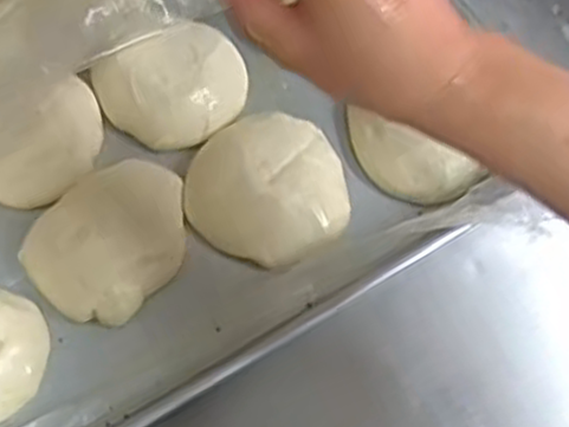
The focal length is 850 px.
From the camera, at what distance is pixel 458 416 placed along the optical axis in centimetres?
55.7

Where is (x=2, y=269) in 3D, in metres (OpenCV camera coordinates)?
(-0.191, 0.037, 0.559)

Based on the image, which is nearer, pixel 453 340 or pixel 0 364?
pixel 0 364

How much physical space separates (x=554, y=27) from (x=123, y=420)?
1.443 ft

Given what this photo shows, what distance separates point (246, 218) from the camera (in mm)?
571

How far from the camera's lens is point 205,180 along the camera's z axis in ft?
1.892

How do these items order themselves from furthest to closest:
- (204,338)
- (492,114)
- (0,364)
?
(204,338) > (0,364) > (492,114)

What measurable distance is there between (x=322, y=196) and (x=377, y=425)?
153 mm

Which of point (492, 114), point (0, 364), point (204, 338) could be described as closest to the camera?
point (492, 114)

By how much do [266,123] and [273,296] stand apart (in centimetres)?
11.7

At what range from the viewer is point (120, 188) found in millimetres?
547

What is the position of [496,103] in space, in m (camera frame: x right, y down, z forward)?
(0.085, -0.044, 0.358)

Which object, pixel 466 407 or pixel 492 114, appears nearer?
pixel 492 114

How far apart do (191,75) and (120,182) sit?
10.1 cm

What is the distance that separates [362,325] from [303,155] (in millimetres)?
120

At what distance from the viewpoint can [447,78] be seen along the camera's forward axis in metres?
0.360

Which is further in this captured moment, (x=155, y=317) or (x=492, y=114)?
(x=155, y=317)

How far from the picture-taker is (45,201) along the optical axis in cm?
57.8

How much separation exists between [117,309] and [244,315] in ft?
0.278

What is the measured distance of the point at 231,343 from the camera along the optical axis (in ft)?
1.834

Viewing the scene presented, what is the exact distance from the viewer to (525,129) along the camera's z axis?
14.05 inches

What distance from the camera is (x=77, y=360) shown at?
0.539m

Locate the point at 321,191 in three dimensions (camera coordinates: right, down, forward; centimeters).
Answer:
(2.4, -1.5, 57.7)
